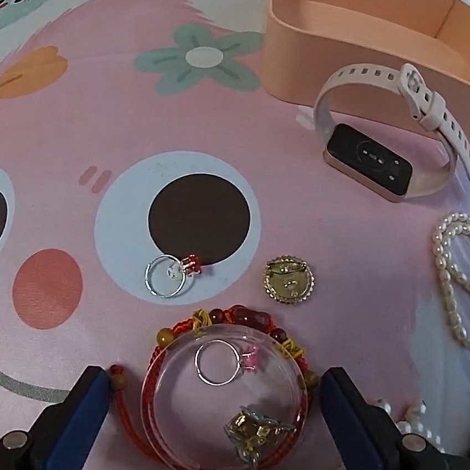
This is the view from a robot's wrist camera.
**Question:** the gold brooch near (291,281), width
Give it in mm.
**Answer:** 20 millimetres

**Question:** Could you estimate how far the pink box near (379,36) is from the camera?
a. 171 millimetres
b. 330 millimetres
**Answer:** a.

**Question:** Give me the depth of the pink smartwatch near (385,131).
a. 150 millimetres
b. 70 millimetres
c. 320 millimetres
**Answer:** a.

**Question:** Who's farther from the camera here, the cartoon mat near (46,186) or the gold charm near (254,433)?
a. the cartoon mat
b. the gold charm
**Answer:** a.

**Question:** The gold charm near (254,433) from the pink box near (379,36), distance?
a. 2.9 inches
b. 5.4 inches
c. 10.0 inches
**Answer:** c.

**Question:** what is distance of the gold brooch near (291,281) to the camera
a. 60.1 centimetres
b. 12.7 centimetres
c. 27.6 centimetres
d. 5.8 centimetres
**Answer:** b.

